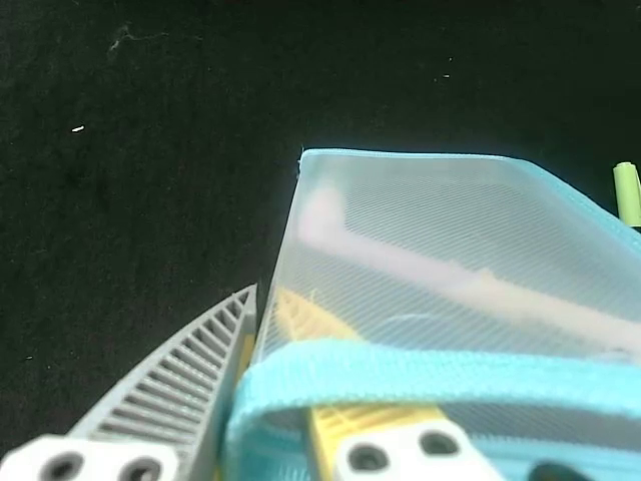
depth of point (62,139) About 10 inches
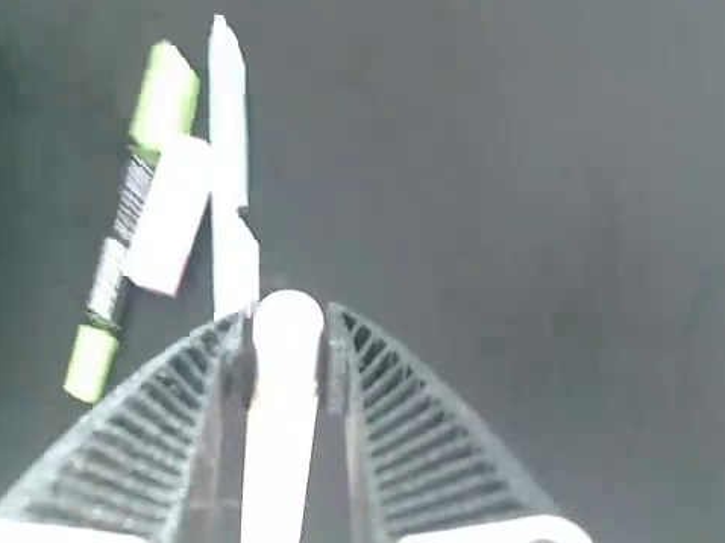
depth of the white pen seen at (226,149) About 11 inches
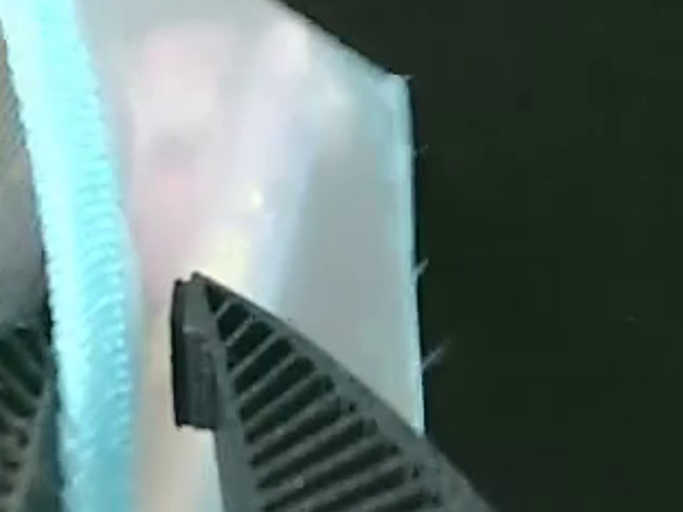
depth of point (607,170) About 13 inches
